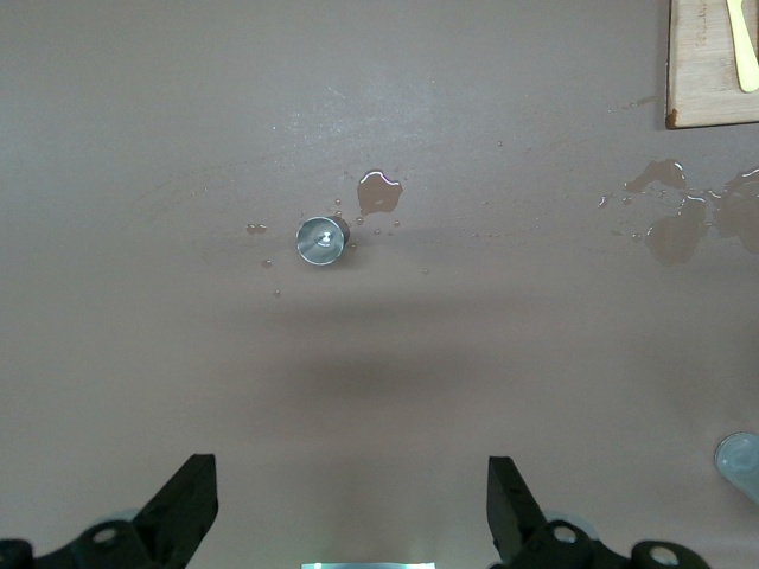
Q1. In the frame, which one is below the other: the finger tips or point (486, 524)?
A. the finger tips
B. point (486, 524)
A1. B

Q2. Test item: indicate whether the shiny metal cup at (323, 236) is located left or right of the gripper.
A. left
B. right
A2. A

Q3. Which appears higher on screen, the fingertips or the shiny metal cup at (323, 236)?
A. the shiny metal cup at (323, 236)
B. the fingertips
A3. A

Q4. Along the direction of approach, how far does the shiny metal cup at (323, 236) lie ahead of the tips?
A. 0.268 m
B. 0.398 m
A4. B

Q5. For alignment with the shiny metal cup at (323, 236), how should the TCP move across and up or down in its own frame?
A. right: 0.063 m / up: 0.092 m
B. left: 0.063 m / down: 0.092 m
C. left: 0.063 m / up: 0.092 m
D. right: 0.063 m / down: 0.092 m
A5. C

